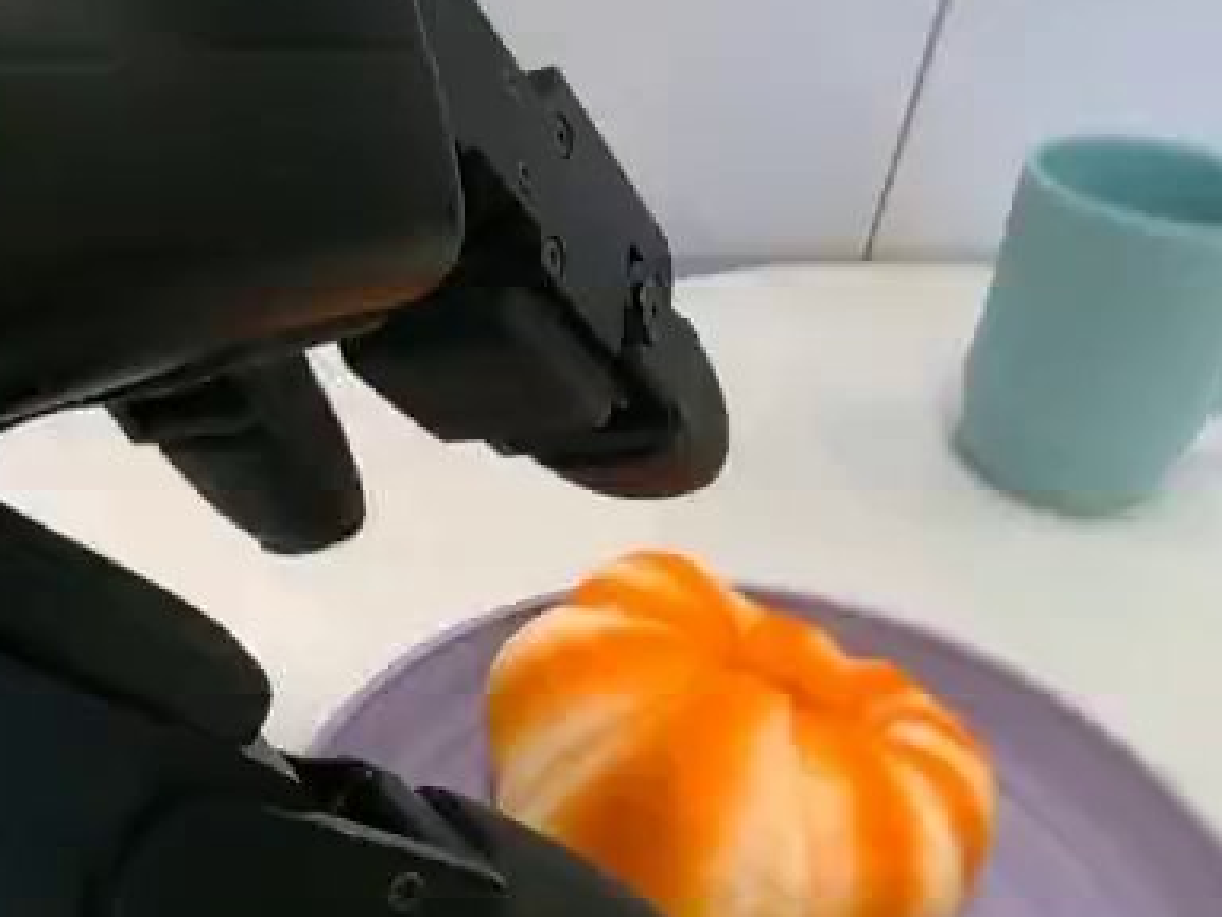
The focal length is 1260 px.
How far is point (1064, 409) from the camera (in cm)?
38.8
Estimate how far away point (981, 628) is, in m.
0.360
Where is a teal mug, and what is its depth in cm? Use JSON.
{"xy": [1147, 249], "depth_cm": 34.7}
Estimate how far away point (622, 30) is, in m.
0.461
